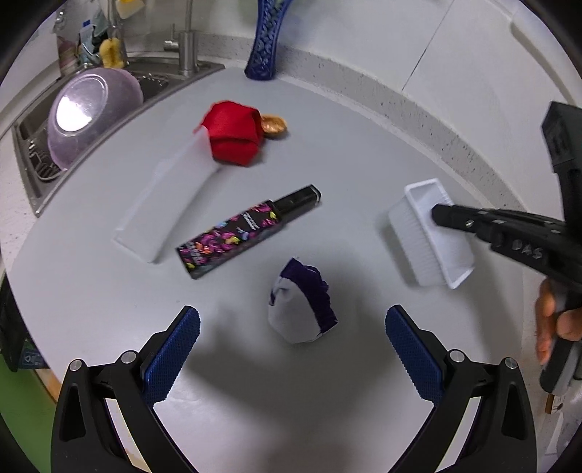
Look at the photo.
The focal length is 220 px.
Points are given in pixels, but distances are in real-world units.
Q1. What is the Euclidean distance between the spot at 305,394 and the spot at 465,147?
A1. About 428 millimetres.

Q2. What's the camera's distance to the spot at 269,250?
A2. About 179 millimetres.

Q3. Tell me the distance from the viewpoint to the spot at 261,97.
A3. About 273 millimetres.

